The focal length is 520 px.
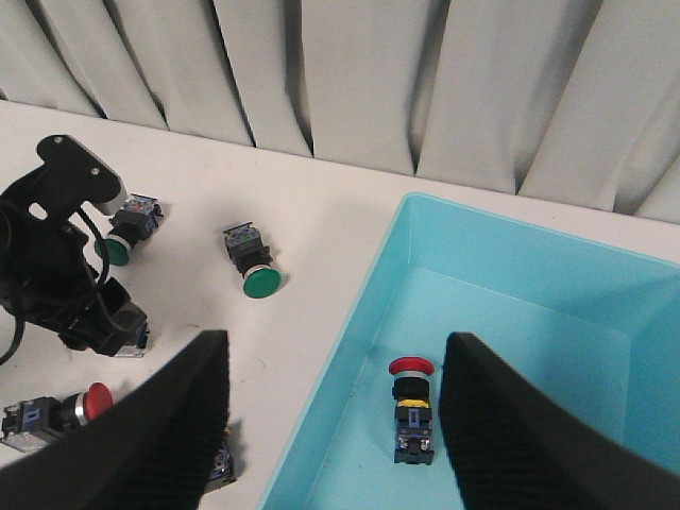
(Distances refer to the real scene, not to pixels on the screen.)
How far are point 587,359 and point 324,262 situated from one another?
26.2 centimetres

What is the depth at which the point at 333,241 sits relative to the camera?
0.57 metres

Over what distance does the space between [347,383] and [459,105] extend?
0.28 m

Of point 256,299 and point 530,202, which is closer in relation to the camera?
point 256,299

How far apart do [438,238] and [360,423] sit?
0.589ft

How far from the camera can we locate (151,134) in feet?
2.23

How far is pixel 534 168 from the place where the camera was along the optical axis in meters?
0.55

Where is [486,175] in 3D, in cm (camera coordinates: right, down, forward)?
(16.7, -7.4, 58.5)

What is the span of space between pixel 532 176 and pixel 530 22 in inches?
7.29

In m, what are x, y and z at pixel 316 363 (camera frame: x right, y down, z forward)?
(-0.019, 0.112, 0.482)

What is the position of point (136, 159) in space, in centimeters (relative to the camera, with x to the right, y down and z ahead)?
(-24.7, -10.2, 65.0)

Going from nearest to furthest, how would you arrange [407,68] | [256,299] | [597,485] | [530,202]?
[597,485]
[407,68]
[256,299]
[530,202]

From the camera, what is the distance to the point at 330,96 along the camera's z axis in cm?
53.9

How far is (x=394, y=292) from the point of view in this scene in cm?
51.0

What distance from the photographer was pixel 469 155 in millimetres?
561

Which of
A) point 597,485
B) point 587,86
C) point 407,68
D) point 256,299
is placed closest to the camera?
point 597,485

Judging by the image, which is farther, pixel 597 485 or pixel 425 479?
pixel 425 479

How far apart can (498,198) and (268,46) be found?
0.30m

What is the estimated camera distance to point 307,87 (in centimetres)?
53.8

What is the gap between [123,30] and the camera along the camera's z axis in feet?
1.88

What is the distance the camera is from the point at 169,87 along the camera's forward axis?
611mm

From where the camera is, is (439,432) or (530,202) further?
(530,202)

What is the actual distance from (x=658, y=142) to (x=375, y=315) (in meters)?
0.32
